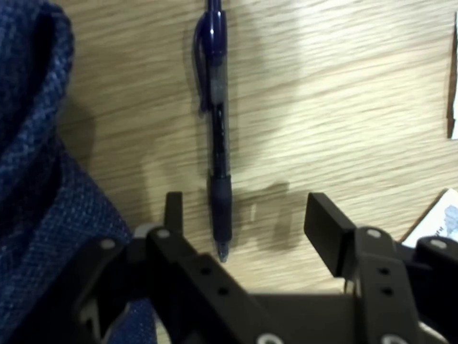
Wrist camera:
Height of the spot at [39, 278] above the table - 0.055 meters
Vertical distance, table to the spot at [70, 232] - 0.044 meters
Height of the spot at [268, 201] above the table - 0.000 meters
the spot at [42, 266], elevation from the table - 0.053 meters
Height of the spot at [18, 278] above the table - 0.058 meters
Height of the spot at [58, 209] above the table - 0.044 meters
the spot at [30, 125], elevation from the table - 0.065 meters
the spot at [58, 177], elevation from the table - 0.037 meters
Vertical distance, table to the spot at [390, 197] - 0.000 meters
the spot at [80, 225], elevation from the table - 0.041 meters
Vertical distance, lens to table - 0.169 meters
